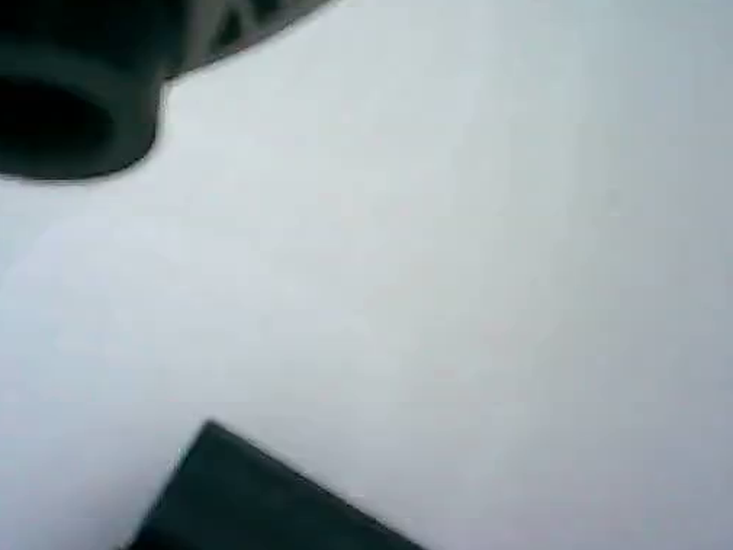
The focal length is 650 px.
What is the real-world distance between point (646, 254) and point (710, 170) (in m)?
0.032

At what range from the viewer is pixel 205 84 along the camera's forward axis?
0.642ft

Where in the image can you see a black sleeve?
(21, 119)

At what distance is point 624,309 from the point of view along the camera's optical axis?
21.7 centimetres

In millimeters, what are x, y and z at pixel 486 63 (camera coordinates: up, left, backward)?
(64, -36, -196)

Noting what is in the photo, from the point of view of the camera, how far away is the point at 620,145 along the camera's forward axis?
20.4cm

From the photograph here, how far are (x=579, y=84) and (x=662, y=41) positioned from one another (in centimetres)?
2.7

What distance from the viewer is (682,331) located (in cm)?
21.9

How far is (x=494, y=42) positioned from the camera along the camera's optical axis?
0.195 metres

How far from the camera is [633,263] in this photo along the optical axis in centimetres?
21.3

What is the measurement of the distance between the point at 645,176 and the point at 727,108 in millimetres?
31

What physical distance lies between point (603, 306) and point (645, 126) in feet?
0.192

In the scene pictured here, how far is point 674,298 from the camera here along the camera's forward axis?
0.216 metres

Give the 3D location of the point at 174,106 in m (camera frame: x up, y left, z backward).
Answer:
(0.051, 0.058, -0.197)

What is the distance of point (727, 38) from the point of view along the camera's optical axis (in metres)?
0.197
